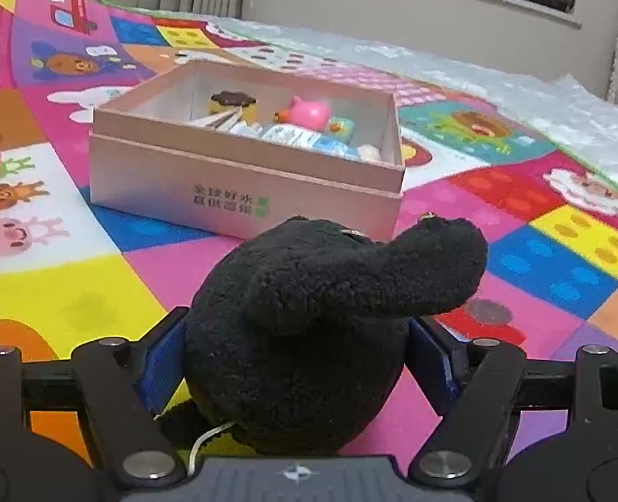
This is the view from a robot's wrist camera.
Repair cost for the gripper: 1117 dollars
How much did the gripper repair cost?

1117 dollars

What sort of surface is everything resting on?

A colorful, patterned play mat

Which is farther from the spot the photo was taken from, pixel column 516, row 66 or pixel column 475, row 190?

Pixel column 516, row 66

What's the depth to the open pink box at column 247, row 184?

11.5 inches

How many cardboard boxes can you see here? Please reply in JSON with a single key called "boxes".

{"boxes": 1}

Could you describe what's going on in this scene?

A black plush toy sits between the dark jaws of a gripper in the foreground. Behind it is an open, pale pink box holding several small colorful toys, including a bright pink one. Everything rests on a vividly patterned mat, with a plain wall in the background.

